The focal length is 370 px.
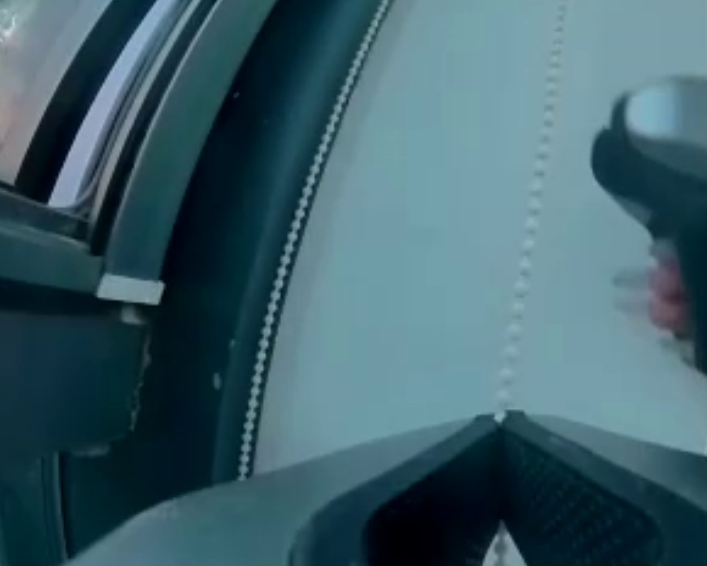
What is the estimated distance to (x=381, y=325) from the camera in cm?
18.7

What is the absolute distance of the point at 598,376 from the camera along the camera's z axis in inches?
5.49

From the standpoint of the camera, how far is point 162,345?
0.19 meters

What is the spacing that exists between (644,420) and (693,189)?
11.8cm

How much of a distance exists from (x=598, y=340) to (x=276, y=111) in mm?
195

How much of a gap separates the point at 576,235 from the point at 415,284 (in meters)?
0.08

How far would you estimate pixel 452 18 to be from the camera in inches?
7.60

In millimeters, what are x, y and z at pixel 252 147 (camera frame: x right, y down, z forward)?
(-53, -66, 186)

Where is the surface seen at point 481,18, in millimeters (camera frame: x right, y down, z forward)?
(68, -165, 185)

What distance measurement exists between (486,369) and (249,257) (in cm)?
12.1

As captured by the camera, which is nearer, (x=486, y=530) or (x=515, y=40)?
(x=486, y=530)

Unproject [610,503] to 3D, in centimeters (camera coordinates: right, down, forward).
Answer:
(4.6, 4.6, 5.5)

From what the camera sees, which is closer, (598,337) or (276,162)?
(598,337)

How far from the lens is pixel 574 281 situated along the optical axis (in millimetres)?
149

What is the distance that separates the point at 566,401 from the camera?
144 millimetres

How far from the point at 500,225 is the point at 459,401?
8.8 cm

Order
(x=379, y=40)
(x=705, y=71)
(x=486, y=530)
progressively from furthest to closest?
(x=379, y=40), (x=705, y=71), (x=486, y=530)

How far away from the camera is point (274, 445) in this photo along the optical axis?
0.666 feet

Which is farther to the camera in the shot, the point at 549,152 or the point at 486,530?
the point at 549,152

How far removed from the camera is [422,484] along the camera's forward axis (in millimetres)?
74

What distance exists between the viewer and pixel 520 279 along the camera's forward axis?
160mm

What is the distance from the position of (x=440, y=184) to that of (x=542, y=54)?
0.10 meters

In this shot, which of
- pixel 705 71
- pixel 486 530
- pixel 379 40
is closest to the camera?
pixel 486 530
